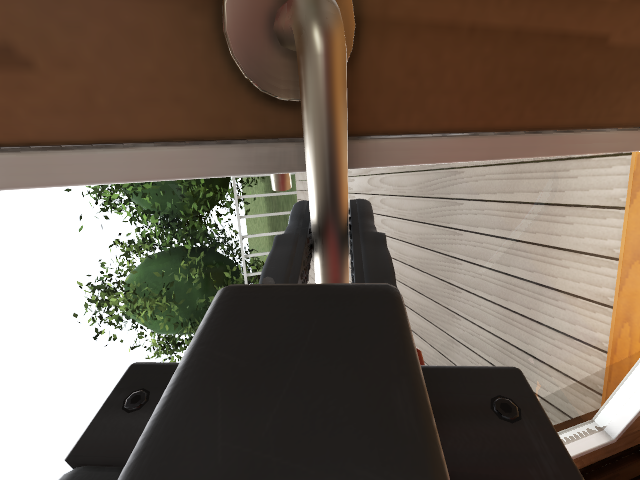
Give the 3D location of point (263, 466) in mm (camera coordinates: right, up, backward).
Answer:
(-5, -21, -28)

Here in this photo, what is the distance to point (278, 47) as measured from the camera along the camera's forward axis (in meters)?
0.137

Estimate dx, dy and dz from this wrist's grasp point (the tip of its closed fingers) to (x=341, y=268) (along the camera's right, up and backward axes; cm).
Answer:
(0.3, -2.8, 2.4)

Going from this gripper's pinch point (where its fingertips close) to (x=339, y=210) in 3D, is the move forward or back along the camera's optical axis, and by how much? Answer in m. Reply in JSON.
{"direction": "back", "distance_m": 0.040}

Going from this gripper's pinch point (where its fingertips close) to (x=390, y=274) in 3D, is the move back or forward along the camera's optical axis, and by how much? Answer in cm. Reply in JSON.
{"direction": "back", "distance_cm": 6.4}

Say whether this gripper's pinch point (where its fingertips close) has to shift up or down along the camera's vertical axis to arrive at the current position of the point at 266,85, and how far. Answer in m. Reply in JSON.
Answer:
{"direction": "up", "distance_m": 0.058}

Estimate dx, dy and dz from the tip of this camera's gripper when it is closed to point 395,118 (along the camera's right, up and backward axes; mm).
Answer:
(37, 56, -11)

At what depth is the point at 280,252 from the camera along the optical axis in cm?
12.0

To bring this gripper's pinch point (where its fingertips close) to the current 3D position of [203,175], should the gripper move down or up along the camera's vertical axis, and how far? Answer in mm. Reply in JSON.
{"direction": "up", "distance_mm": 19}

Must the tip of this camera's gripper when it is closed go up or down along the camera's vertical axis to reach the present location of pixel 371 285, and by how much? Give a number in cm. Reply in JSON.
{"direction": "down", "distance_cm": 2.2}

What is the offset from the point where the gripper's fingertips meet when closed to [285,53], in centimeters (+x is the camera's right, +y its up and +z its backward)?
(-2.2, 7.0, 2.9)

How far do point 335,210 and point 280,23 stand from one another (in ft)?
0.247

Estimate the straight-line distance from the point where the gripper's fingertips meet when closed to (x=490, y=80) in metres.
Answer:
0.127

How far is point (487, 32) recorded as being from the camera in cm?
17.0

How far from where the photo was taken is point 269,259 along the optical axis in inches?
4.56

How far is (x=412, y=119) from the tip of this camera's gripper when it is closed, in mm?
76

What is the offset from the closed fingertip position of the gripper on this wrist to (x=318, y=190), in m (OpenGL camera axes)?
(-0.007, 0.006, 0.045)

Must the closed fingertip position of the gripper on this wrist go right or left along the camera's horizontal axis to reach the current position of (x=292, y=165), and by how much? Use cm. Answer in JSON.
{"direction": "left", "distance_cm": 2.2}
